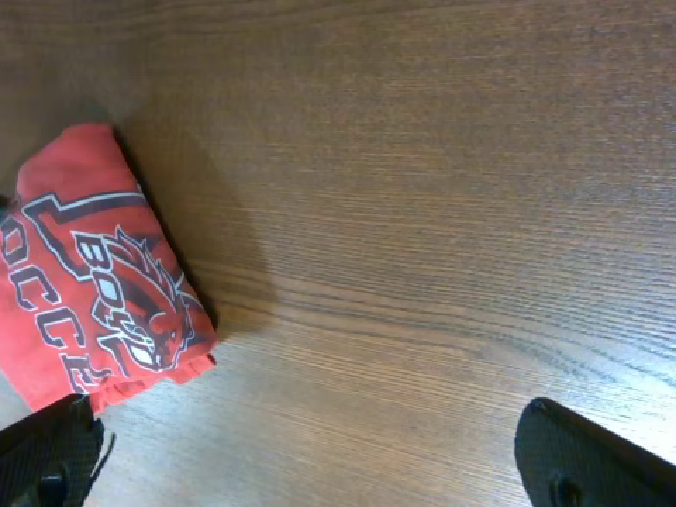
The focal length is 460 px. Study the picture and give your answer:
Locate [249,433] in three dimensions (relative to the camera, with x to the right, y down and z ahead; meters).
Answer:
(-0.064, 0.130, 0.326)

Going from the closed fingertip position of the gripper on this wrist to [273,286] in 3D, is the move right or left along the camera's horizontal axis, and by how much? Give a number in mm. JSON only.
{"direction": "left", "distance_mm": 34}

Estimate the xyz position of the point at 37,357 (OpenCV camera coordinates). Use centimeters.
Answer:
(-21.9, 7.5, 31.7)

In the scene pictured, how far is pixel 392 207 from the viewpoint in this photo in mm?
246

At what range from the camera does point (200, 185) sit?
0.285m

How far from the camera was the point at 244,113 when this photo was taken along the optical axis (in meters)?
0.261

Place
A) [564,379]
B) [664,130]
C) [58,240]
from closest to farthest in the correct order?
[664,130] < [564,379] < [58,240]

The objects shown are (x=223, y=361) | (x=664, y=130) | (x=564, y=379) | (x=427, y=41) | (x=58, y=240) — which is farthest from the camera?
(x=223, y=361)

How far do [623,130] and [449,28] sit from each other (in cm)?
8.7

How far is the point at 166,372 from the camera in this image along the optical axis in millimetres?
283

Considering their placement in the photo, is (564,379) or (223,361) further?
(223,361)

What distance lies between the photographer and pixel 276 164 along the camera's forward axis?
262mm

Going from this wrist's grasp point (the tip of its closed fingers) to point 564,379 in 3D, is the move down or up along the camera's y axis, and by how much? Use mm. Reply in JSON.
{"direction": "down", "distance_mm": 29}

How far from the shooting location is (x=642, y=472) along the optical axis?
6.6cm

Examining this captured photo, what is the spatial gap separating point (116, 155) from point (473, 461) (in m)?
0.282

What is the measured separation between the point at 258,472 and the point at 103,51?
12.24 inches

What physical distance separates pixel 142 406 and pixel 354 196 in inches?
9.95

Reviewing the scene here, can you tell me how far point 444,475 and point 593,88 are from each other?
22.2 centimetres

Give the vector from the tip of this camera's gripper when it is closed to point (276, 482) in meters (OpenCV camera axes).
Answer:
(-0.038, 0.132, 0.235)

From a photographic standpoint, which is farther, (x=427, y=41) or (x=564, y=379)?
(x=564, y=379)

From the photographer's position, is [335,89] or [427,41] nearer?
[427,41]

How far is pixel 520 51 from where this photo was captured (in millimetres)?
206

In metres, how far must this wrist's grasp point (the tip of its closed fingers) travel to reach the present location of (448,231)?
0.164

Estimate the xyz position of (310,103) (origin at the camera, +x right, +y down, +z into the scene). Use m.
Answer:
(-0.015, -0.081, 0.246)

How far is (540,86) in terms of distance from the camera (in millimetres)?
208

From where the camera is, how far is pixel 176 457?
36.3 cm

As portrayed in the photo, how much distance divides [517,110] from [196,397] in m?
0.283
